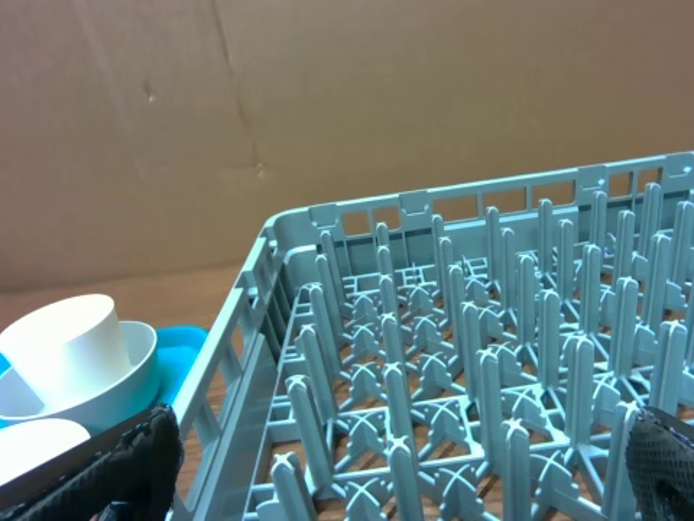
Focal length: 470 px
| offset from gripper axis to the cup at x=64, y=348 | 24.4 cm to the left, 12.6 cm down. |
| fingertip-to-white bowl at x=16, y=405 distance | 40.4 cm. |
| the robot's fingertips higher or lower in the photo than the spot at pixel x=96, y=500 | Higher. |
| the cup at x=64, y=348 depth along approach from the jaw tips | 20.4 cm. |
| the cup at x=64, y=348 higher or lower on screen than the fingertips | Higher. |
